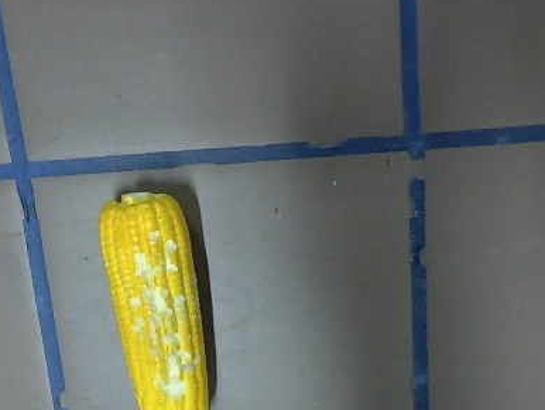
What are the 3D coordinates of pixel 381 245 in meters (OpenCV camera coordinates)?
(0.068, 0.025, 0.409)

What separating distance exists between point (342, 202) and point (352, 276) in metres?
0.048

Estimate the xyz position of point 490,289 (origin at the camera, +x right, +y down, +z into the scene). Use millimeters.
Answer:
(138, 53, 415)

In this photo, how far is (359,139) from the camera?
396 mm

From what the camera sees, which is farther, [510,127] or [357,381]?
[357,381]

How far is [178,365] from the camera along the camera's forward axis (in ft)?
1.230

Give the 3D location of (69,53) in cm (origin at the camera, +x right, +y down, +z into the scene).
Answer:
(-11.7, -8.7, 38.4)

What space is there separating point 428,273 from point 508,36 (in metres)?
0.147

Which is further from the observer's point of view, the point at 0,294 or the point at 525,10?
the point at 0,294

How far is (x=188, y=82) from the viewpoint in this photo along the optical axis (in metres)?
0.388

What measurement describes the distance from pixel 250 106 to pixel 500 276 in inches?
7.43

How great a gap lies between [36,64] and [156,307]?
0.157 metres

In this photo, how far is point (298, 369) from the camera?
42.3 cm

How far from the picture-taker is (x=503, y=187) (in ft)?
1.323

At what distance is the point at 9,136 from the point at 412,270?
0.259 m

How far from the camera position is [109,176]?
39.8 cm

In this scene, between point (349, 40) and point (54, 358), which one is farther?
point (54, 358)

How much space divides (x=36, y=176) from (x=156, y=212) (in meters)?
0.089

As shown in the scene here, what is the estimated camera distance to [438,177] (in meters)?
0.401

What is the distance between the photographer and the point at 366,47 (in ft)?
1.268

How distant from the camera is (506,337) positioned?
0.422 meters
